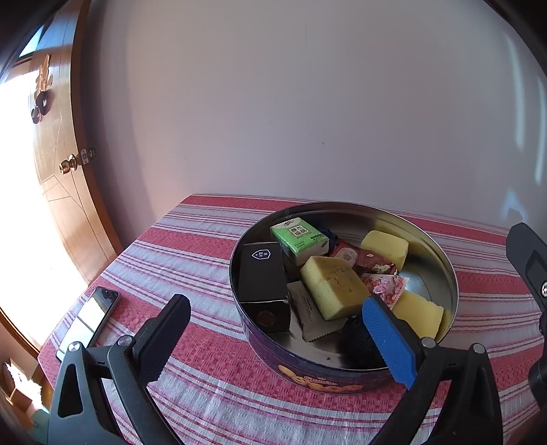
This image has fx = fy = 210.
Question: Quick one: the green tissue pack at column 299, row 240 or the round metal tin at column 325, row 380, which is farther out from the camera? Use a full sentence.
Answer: Seen from the camera, of the round metal tin at column 325, row 380 and the green tissue pack at column 299, row 240 the further one is the green tissue pack.

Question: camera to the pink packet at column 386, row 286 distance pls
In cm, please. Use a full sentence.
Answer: The pink packet at column 386, row 286 lies at roughly 20.6 cm from the camera.

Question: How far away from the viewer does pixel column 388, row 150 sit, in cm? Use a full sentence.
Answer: The z-distance from the camera to pixel column 388, row 150 is 38.6 cm.

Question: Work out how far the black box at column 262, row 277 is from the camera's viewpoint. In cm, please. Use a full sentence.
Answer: From the lens, the black box at column 262, row 277 is about 20.6 cm away.

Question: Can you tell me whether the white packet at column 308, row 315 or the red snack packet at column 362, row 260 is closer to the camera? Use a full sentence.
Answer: Depth-wise, of the white packet at column 308, row 315 and the red snack packet at column 362, row 260, the nearer is the white packet.

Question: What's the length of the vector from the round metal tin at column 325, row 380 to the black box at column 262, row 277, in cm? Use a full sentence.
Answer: The actual distance between the round metal tin at column 325, row 380 and the black box at column 262, row 277 is close to 11.5 cm.

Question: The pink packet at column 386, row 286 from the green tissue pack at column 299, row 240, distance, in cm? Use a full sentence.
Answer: The distance of the pink packet at column 386, row 286 from the green tissue pack at column 299, row 240 is about 11.8 cm.

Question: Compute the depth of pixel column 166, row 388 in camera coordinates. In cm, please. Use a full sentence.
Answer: Relative to the camera, pixel column 166, row 388 sits at a depth of 15.3 cm.

